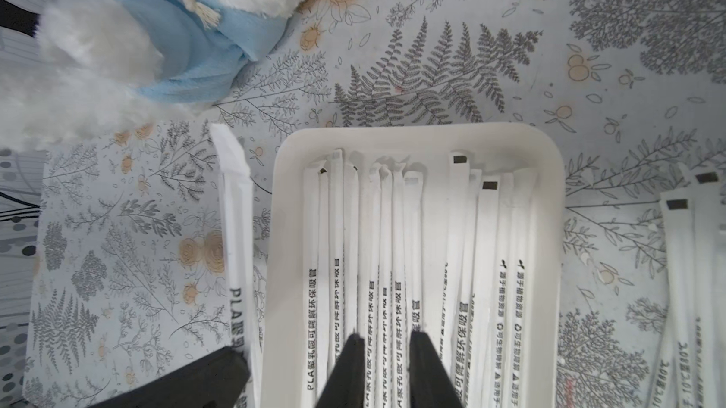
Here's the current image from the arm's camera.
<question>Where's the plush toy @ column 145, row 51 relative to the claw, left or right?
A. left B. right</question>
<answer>A</answer>
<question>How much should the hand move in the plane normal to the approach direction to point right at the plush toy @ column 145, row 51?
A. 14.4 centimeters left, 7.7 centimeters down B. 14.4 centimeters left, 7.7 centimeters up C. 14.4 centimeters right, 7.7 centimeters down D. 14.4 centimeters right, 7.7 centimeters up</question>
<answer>B</answer>
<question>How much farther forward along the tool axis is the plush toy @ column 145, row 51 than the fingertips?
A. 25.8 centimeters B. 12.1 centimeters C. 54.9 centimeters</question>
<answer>B</answer>
